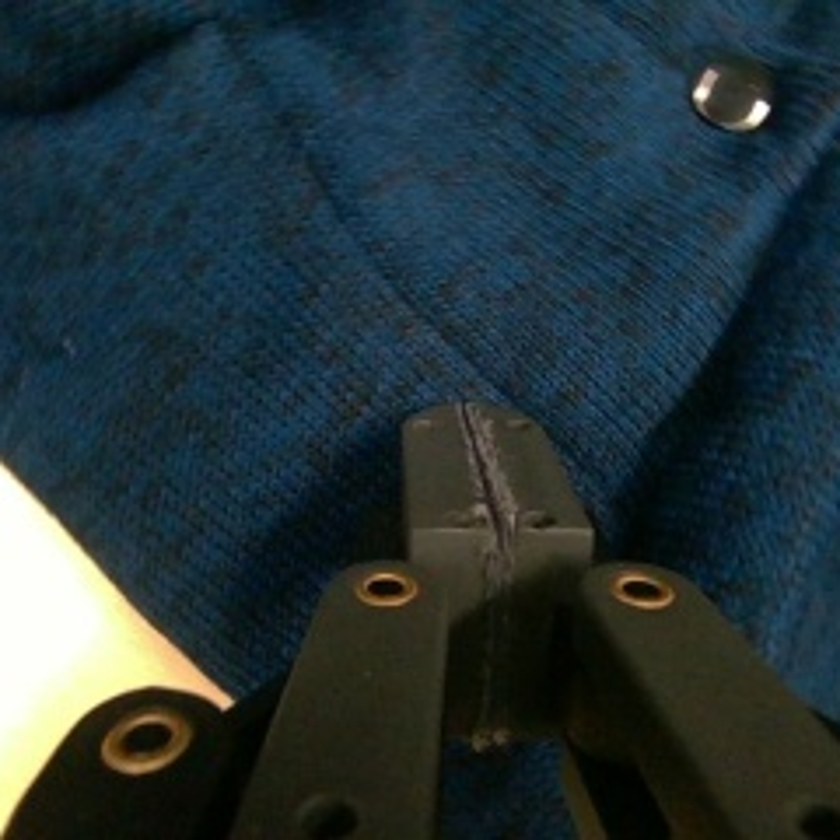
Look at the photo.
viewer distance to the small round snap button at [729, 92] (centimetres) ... 12.9
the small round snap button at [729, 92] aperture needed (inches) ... 0.5
